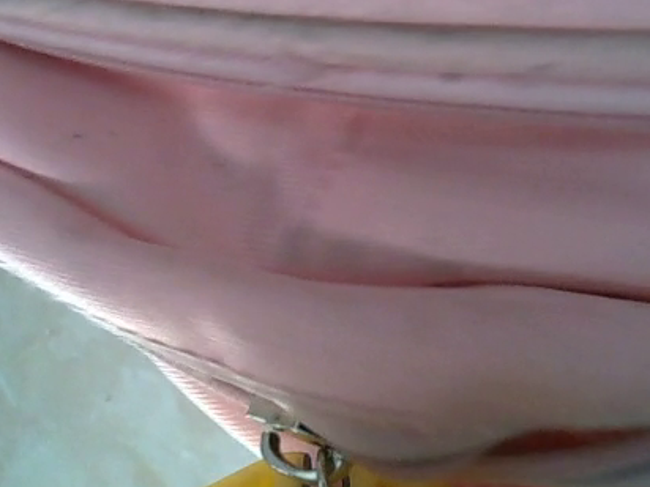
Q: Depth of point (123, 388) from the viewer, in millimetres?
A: It's about 220 mm away.
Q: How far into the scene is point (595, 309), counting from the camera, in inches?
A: Looks like 2.7 in.
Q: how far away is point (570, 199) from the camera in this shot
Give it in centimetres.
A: It's roughly 6.9 cm from the lens.
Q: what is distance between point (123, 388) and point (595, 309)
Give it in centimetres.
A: It comes to 18.8 cm.
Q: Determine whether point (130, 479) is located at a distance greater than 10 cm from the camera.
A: Yes
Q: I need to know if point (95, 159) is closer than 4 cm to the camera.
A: No
